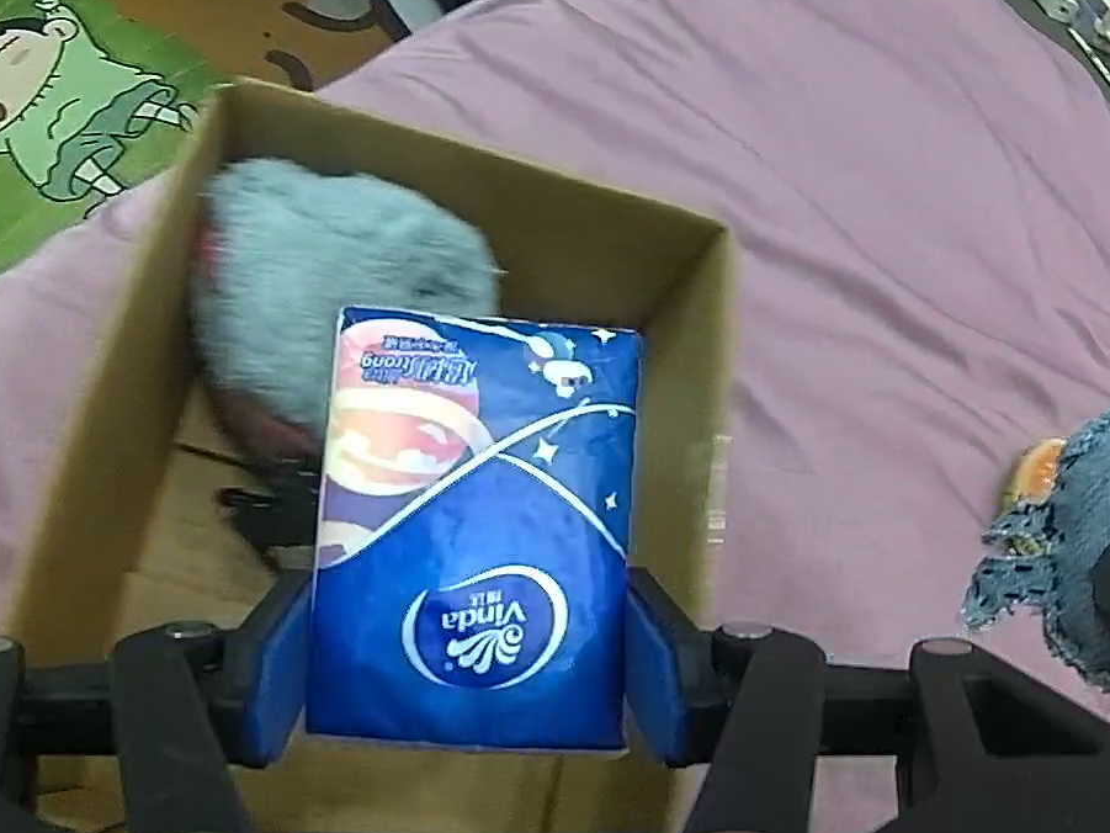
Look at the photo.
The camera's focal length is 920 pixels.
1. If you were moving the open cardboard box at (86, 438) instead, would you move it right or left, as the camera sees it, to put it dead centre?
right
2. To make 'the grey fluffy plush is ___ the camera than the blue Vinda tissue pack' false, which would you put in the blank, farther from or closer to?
closer to
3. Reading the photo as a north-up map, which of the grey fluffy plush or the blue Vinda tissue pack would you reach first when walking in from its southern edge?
the blue Vinda tissue pack
